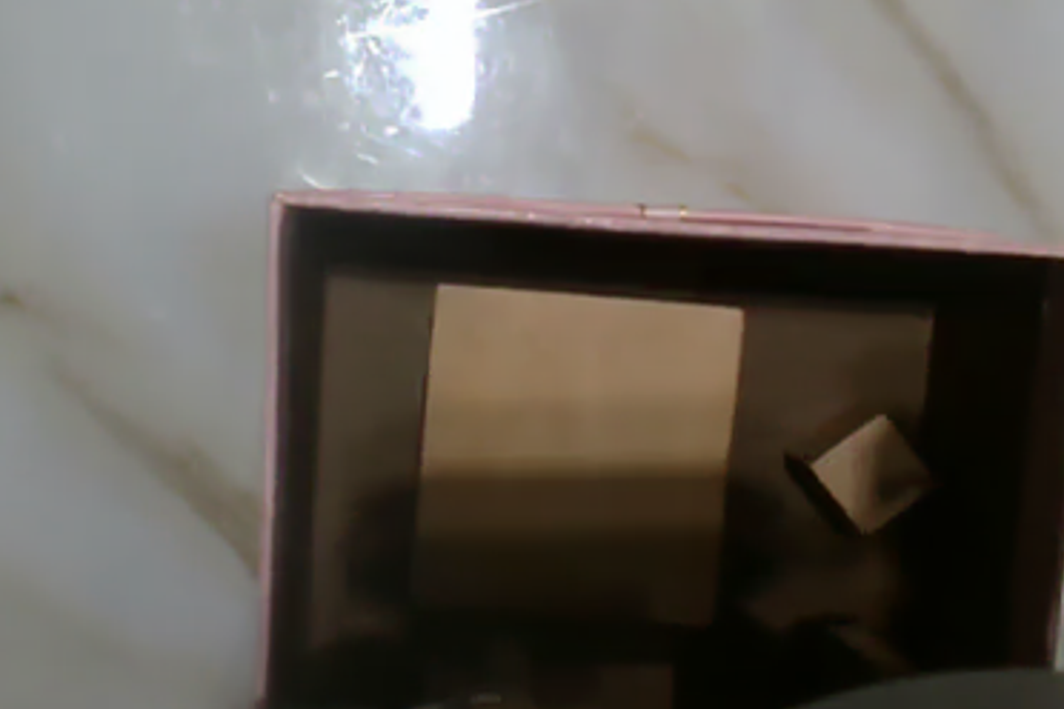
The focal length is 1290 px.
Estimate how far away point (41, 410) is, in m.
0.300
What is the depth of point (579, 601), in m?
0.243
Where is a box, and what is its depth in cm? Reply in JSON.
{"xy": [562, 367], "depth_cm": 23.8}
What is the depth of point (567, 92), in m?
0.298
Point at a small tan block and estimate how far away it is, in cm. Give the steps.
Position in the image: (862, 476)
Edge pixels: (818, 504), (905, 438)
Size in the image = √((905 - 818)² + (504 - 438)²) = 109 px
Actual size ≈ 2.5 cm
Depth = focal length × actual size / size in the image = 1290 × 2.5 / 109 = 29.6 cm
